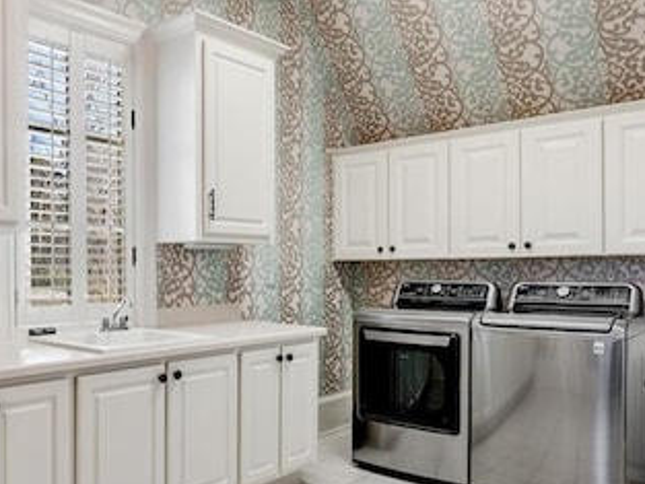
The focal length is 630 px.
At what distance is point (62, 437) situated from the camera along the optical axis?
2.10 m

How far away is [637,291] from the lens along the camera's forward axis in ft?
12.4

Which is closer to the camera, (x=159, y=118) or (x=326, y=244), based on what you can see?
(x=159, y=118)

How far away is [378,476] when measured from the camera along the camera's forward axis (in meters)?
3.77

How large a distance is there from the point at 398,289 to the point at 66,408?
8.81ft

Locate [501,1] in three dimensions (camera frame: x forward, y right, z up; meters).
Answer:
(3.87, 0.95, 1.34)

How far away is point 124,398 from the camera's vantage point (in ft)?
7.72

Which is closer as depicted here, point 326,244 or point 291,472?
point 291,472

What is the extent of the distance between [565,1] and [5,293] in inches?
128

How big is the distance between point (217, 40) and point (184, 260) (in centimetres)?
120

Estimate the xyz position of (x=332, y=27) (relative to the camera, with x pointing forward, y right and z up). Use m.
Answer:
(4.42, 0.04, 1.43)

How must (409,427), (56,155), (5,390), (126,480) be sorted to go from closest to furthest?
(5,390)
(126,480)
(56,155)
(409,427)

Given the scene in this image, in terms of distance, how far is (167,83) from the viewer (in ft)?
10.7

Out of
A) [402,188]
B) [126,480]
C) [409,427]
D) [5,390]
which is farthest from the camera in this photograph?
[402,188]

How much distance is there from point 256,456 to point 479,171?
88.2 inches

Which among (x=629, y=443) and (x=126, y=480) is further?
(x=629, y=443)

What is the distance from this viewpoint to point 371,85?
4.57m

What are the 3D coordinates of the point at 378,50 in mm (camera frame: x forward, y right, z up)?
(4362, 329, 1249)

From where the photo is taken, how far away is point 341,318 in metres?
4.78

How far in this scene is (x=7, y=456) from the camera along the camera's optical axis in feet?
6.30

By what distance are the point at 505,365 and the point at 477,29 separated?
1.95 metres

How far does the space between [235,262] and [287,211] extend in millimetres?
614

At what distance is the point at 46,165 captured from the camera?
9.19ft
